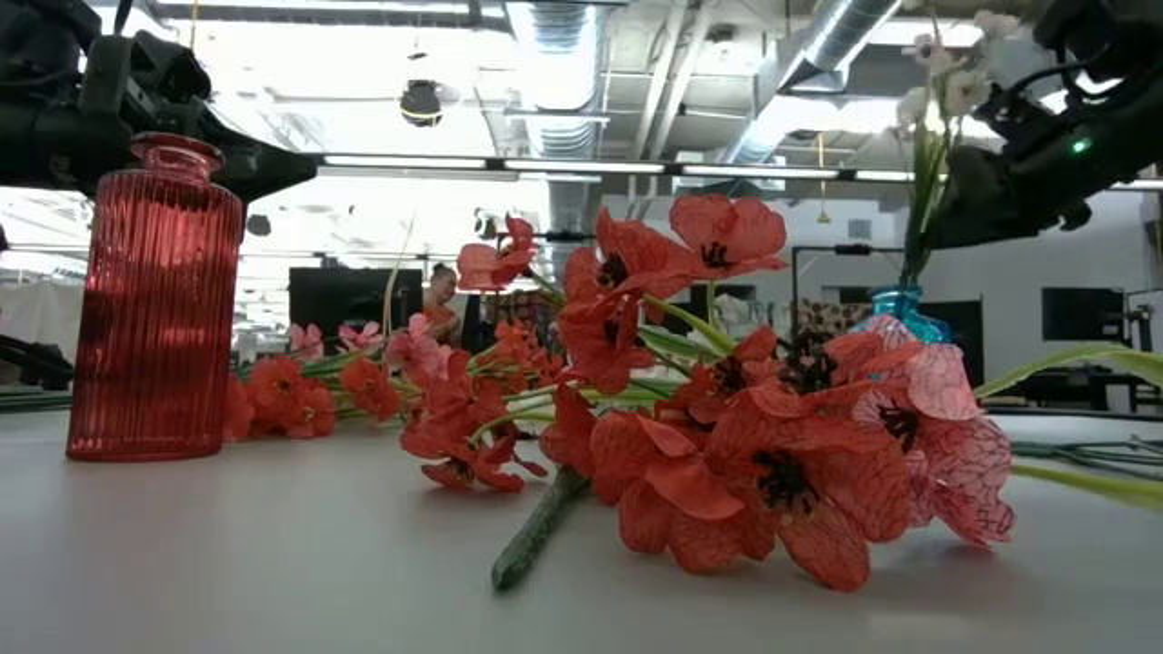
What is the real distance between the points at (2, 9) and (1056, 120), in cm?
72.4
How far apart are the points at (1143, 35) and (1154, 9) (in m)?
0.017
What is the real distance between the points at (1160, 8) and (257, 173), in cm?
61.2
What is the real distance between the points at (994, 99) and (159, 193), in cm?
61.6
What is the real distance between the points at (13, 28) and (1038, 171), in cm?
71.4
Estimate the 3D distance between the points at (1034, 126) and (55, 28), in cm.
69.4
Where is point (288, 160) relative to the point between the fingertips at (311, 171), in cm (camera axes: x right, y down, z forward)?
-1.2, -0.5, -0.9
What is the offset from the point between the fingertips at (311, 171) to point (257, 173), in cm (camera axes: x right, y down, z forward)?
-2.8, 0.7, -2.1
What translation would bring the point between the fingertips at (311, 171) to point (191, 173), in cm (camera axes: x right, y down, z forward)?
-5.7, 1.3, -4.4
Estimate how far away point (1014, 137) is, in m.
0.467
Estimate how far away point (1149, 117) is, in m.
0.396
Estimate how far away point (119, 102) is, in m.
0.320
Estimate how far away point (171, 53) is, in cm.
40.4
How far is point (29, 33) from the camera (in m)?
0.379
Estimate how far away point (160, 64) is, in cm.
35.5
